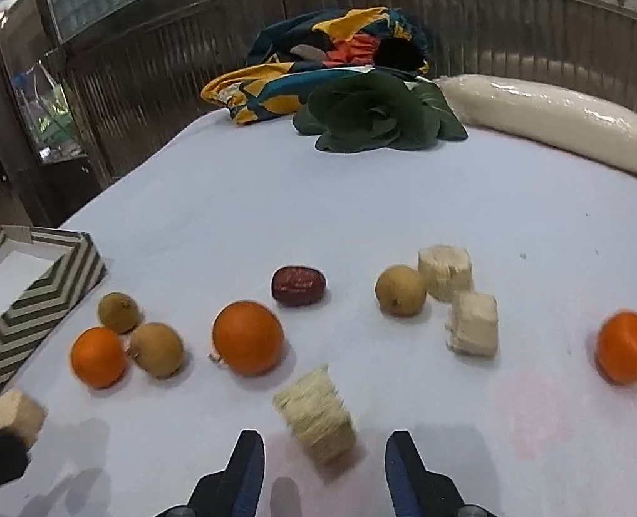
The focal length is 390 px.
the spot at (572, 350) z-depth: 15.5 cm
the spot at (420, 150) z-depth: 35.2 cm
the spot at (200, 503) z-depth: 7.4 cm
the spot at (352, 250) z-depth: 23.5 cm
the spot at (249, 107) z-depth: 48.5 cm
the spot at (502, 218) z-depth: 24.8 cm
